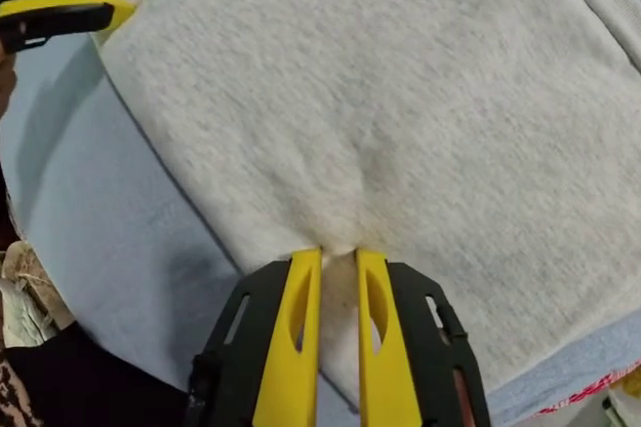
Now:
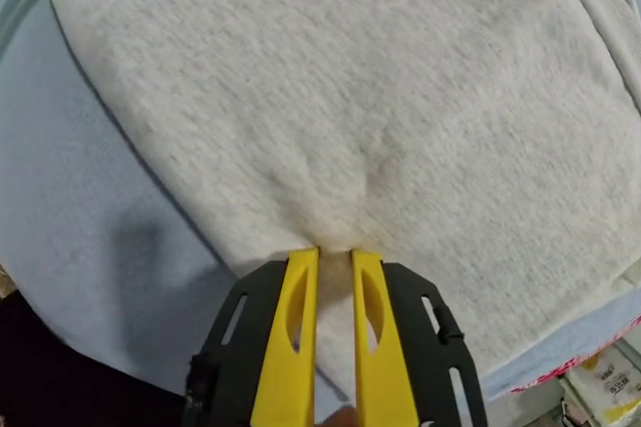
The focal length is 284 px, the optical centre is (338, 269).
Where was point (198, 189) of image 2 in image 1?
[209, 190]
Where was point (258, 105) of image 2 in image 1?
[260, 112]
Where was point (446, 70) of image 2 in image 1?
[431, 61]
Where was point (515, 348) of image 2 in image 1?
[533, 354]
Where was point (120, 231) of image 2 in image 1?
[148, 235]
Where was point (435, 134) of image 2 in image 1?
[426, 125]
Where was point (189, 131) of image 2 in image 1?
[202, 139]
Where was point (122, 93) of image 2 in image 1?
[147, 108]
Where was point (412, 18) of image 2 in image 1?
[394, 19]
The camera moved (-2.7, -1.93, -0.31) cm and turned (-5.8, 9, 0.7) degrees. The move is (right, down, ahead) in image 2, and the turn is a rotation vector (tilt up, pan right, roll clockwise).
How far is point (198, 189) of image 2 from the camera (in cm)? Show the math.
Match in image 1: (209, 190)
Lens distortion: too large to triangulate
Depth ≈ 15.1 cm
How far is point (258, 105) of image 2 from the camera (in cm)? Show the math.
Match in image 1: (260, 112)
Lens distortion: too large to triangulate
Depth ≈ 13.5 cm
